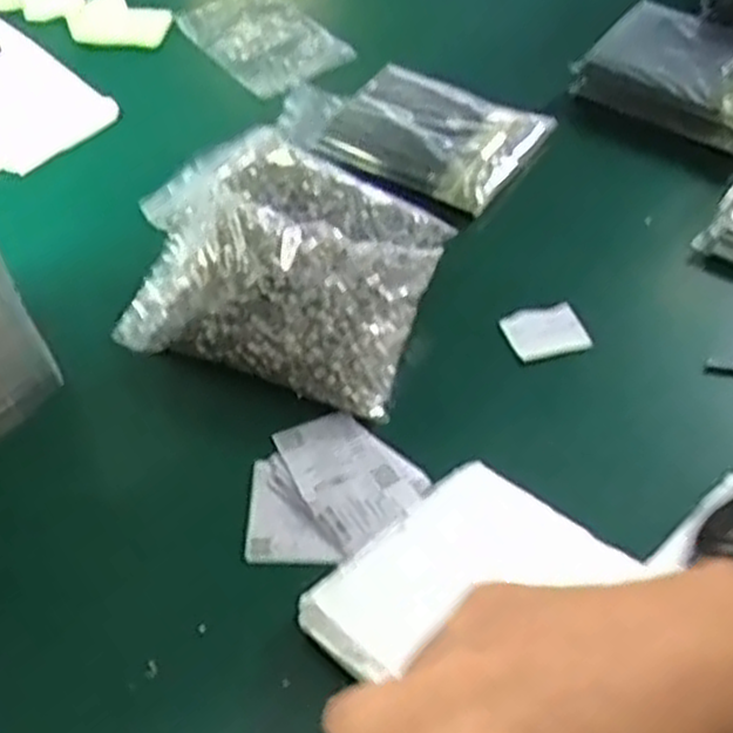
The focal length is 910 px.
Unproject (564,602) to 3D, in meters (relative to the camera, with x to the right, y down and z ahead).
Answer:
(0.058, 0.069, 0.266)

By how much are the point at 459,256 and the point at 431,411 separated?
6.51 inches

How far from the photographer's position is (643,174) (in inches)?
34.06

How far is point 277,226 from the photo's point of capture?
70.9 centimetres

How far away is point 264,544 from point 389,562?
0.307 feet

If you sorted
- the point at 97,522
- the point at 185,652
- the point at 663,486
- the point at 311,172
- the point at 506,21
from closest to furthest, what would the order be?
1. the point at 185,652
2. the point at 97,522
3. the point at 663,486
4. the point at 311,172
5. the point at 506,21

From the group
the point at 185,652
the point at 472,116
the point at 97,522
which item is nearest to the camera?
the point at 185,652

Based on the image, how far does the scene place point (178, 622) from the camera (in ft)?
1.87

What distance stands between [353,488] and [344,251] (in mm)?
191

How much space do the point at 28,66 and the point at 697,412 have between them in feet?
2.46

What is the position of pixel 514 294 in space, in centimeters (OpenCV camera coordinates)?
(14.8, -7.1, 91.2)

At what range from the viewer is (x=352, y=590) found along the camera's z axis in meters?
0.55

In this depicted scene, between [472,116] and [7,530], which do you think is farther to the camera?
[472,116]

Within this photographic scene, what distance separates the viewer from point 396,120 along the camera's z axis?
872mm

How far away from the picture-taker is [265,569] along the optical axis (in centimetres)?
59.1

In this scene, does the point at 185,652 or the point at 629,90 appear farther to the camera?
the point at 629,90

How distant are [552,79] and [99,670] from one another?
2.404ft

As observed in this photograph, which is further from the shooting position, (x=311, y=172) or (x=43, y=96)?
(x=43, y=96)

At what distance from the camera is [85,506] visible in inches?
25.69

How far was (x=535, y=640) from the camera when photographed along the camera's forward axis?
25.5 centimetres

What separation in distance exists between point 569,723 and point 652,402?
53.1 cm

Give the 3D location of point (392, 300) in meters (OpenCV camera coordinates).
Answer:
(0.019, -0.049, 0.681)

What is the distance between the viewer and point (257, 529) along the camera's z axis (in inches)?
24.16
